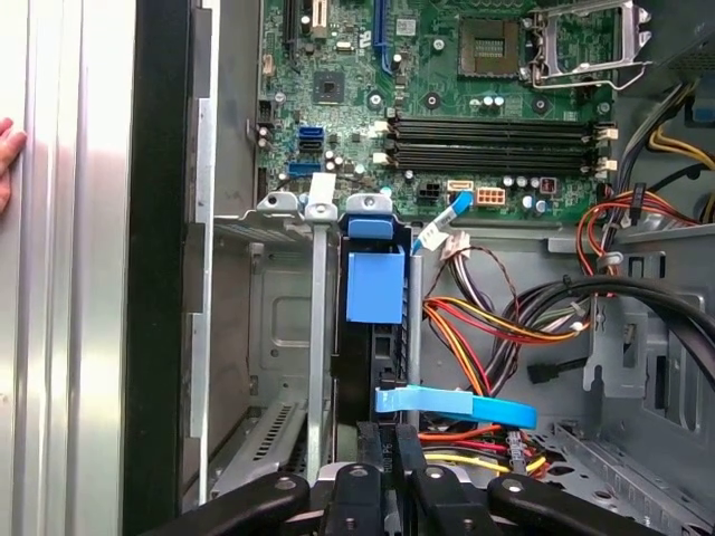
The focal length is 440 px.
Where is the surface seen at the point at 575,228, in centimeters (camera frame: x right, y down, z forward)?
(15.6, -3.3, 31.5)

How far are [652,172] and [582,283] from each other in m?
0.123

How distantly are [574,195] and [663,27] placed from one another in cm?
11.0

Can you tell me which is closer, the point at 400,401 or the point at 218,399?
the point at 400,401

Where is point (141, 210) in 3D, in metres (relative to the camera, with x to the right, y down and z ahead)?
(-0.074, -0.022, 0.151)

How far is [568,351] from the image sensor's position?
0.319 m

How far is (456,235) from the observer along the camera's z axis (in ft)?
1.018

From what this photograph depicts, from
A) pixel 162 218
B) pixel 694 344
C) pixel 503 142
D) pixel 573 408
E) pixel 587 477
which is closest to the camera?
pixel 162 218

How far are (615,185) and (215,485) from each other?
30.6 centimetres

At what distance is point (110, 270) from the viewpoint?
32.9 cm

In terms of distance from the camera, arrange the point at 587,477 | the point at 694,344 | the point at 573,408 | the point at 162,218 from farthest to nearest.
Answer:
the point at 573,408 > the point at 587,477 > the point at 694,344 > the point at 162,218

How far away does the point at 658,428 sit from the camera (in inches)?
9.84

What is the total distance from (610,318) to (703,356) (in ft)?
0.208

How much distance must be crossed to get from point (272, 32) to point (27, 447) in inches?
13.98

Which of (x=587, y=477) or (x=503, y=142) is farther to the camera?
(x=503, y=142)

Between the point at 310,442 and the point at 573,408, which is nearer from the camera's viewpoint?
the point at 310,442

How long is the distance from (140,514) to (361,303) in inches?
4.18

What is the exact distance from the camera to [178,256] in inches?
5.96

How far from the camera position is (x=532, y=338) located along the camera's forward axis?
0.809ft

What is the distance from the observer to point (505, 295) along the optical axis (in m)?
0.318

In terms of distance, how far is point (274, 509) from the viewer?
9.9 cm

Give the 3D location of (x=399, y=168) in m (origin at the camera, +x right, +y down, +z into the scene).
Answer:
(0.029, -0.072, 0.301)

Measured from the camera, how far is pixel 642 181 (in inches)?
12.42
